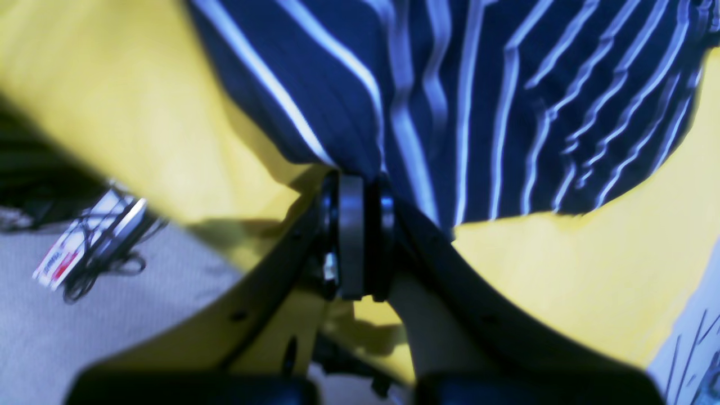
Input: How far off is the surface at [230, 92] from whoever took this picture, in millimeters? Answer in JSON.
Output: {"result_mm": 128}
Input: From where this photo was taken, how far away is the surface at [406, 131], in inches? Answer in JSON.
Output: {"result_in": 6.1}
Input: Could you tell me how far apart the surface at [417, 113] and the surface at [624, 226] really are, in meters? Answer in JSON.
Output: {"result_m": 0.224}
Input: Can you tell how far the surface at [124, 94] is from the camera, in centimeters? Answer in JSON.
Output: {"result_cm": 12.4}
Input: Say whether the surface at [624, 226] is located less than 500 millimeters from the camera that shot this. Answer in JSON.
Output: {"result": true}
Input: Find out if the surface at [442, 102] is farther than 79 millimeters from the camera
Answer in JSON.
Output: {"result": true}
